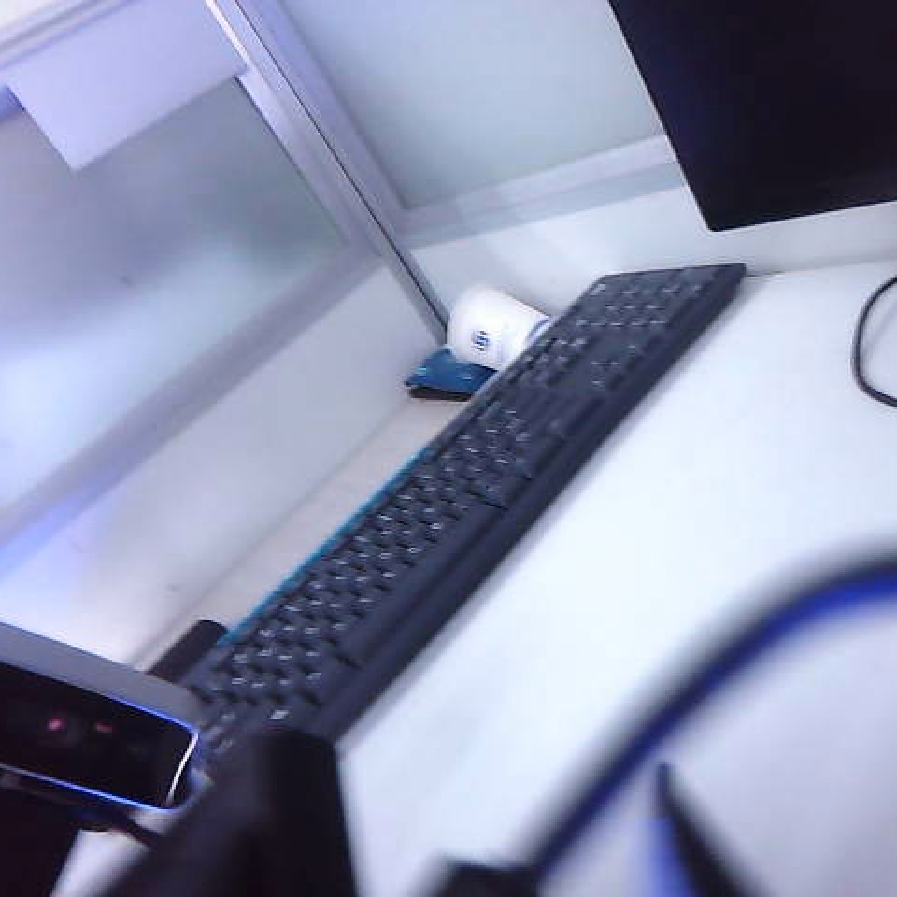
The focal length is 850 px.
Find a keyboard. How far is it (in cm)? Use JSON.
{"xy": [335, 634], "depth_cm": 47.9}
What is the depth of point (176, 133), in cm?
73.0
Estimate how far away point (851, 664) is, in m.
0.317
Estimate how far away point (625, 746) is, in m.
0.340
